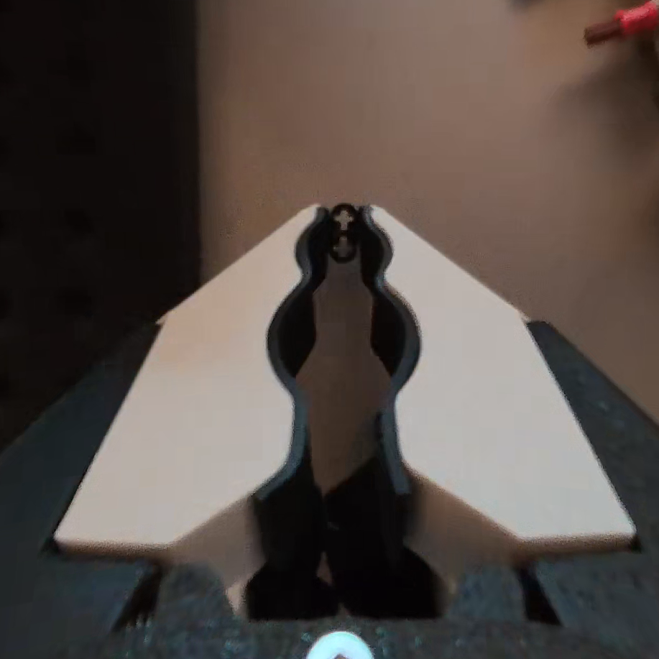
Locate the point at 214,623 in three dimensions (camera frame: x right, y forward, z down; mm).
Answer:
(-11, 60, 28)

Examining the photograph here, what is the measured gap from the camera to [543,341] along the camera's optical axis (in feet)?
0.298

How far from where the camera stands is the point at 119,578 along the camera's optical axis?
6.4 cm

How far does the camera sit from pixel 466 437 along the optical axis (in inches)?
3.04

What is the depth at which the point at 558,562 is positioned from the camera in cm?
6.4

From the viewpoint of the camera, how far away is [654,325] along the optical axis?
0.473 ft

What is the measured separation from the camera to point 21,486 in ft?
0.241

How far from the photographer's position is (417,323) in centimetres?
9.6

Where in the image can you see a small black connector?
[343, 231]

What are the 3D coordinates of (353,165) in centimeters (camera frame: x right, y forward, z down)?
(0.7, 15.8, -4.7)

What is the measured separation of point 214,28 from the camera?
0.164m
